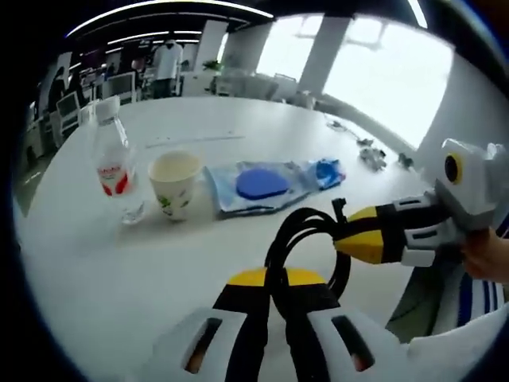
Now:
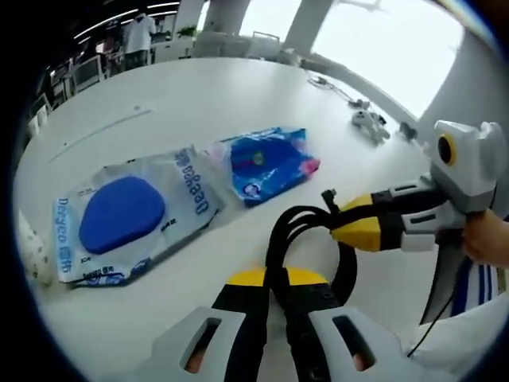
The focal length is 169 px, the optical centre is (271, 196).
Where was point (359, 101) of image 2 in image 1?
[365, 140]
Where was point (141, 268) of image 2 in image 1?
[284, 206]
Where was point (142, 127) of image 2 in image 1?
[246, 147]
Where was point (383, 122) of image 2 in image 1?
[383, 155]
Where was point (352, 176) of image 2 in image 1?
[362, 186]
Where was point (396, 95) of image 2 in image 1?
[397, 130]
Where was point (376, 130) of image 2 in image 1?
[376, 161]
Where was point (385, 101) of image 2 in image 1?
[387, 136]
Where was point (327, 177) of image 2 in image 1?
[349, 184]
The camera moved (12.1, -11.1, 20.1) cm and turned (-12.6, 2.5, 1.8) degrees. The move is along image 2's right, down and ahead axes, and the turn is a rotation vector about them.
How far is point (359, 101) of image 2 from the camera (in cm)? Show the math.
Match in image 1: (365, 140)
Lens distortion: too large to triangulate
Depth by eye ≈ 65.8 cm
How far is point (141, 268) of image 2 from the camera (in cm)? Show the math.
Match in image 1: (284, 206)
Lens distortion: too large to triangulate
Depth by eye ≈ 10.3 cm
